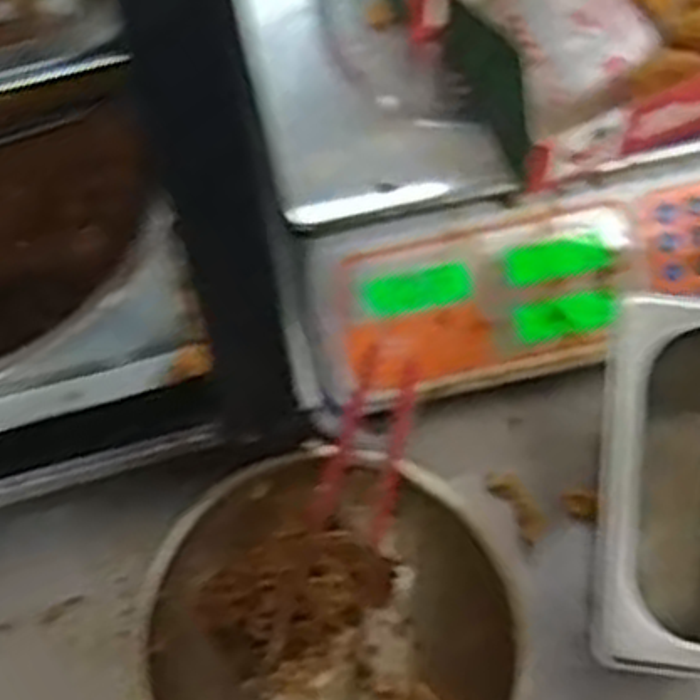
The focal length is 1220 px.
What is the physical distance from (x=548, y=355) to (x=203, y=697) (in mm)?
265

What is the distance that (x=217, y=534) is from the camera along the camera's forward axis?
0.64 m

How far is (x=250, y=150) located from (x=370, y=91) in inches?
10.58

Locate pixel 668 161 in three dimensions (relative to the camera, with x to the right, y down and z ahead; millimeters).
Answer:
(175, -103, 672)

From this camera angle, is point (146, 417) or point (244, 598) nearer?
point (146, 417)

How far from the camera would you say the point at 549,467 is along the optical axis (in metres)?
0.75

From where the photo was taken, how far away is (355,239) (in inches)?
25.86

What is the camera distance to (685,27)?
67.2cm

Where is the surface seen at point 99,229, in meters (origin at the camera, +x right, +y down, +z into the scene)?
(-0.121, -0.059, 0.590)

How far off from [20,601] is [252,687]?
144 mm

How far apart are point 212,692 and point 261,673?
0.03 metres

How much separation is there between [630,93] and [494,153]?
78mm

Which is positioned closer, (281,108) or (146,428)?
(146,428)

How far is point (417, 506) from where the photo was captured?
680 millimetres

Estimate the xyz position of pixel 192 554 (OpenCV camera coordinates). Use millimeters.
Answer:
(-83, 108, 640)

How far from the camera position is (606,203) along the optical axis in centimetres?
66.8

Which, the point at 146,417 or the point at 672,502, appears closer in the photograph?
the point at 146,417

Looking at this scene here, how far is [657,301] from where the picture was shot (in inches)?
23.64

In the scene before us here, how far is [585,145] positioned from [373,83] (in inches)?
5.15

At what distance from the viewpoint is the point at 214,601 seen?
67.5 centimetres

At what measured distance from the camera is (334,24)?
2.245 ft
